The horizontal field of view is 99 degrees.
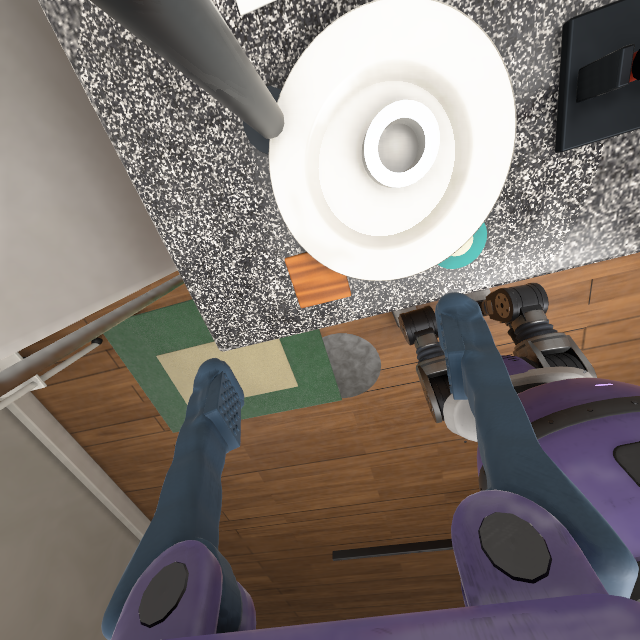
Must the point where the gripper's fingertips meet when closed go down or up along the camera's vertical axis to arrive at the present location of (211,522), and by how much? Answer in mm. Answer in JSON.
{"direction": "down", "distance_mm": 42}

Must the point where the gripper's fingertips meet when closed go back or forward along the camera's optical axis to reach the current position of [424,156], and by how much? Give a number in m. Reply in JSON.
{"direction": "forward", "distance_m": 0.145}

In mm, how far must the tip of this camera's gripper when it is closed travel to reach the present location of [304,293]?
248

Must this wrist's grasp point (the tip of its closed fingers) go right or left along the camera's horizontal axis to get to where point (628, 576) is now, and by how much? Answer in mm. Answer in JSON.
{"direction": "right", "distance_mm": 40}

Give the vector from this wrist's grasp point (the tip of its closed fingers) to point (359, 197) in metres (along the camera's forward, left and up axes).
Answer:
(0.187, -0.041, 0.161)

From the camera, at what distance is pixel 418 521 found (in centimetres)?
210.7

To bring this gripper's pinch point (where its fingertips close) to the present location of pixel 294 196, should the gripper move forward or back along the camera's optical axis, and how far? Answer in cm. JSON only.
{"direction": "forward", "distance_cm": 17.8}

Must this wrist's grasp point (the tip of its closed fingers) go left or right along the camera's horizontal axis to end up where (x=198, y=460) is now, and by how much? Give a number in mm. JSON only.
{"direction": "left", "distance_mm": 44}

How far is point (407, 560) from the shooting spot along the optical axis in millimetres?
2358

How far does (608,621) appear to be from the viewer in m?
0.03

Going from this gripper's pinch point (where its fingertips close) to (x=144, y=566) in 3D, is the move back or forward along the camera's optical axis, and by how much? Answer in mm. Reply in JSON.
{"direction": "back", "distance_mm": 74}

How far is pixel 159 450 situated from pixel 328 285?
211.6 cm

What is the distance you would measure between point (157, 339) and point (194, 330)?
226 mm

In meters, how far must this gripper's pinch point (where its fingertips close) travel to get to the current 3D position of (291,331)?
0.28

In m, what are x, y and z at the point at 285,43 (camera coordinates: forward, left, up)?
(0.270, 0.034, 0.276)

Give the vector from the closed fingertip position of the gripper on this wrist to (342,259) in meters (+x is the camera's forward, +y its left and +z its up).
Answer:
(0.207, -0.023, 0.092)

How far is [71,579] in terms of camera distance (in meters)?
1.73

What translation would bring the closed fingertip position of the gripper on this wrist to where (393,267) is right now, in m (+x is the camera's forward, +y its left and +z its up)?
(0.208, -0.088, 0.082)

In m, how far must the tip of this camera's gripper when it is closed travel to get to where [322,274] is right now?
0.24

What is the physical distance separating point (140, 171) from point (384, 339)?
1.27 meters
